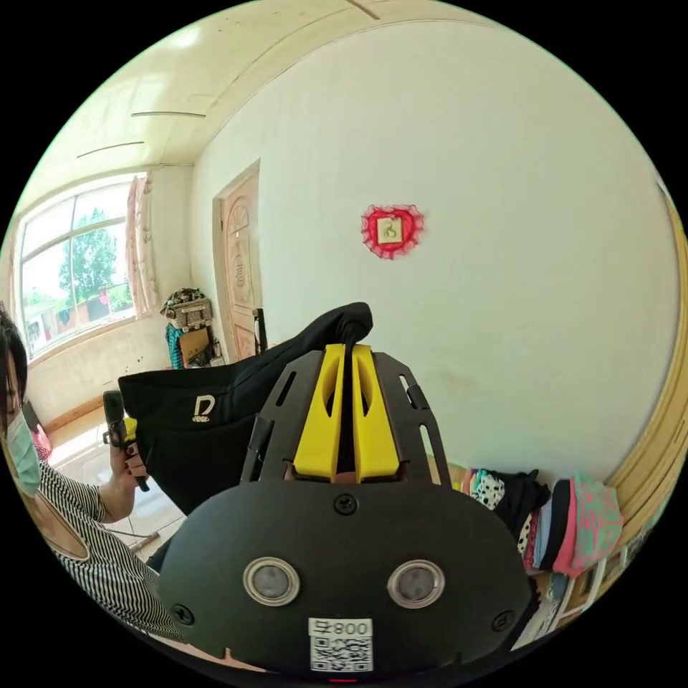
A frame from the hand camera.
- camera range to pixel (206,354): 9.0 ft
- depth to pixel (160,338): 8.0 ft
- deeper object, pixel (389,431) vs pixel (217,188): pixel (217,188)
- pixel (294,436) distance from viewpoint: 0.2 ft
